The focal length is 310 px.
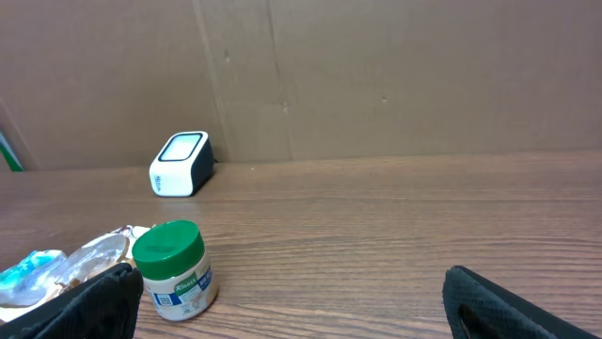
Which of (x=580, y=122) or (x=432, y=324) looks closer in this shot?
(x=432, y=324)

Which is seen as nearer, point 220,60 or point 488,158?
point 488,158

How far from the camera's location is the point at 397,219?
0.424m

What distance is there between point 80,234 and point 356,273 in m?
0.455

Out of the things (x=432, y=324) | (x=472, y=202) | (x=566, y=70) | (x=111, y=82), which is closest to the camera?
(x=432, y=324)

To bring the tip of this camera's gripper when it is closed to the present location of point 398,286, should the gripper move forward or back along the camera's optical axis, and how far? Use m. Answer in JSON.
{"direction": "forward", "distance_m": 0.225}

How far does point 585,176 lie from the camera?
1.512ft

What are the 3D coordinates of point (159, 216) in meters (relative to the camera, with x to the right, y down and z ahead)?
(-0.239, 0.082, 0.524)

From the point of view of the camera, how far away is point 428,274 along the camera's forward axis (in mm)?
329

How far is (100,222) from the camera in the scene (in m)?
0.528

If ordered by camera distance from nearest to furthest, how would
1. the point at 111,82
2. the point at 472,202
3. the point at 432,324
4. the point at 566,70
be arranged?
the point at 432,324 < the point at 472,202 < the point at 566,70 < the point at 111,82

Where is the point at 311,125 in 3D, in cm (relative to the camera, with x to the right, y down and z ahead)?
(2.8, -8.7, 62.8)

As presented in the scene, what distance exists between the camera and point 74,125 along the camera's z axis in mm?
772

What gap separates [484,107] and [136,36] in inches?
27.31

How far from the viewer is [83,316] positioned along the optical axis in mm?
70

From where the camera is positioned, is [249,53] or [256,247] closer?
[256,247]

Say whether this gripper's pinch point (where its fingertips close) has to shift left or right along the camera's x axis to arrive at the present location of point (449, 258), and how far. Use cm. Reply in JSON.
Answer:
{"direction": "right", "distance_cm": 17.2}

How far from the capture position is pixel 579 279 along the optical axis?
0.977 ft

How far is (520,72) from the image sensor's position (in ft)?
1.662

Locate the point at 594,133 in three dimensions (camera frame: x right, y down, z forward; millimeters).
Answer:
(511, -60, 521)

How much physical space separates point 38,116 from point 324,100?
75.2 cm

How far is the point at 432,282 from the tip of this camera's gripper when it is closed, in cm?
27.8

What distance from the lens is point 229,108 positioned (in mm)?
651

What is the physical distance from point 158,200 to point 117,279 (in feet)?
1.774

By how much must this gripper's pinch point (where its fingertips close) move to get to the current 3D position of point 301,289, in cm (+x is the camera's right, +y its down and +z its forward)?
(0.4, 9.8, 23.8)

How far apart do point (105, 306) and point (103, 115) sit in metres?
0.800

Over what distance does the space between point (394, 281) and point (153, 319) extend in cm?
26.1
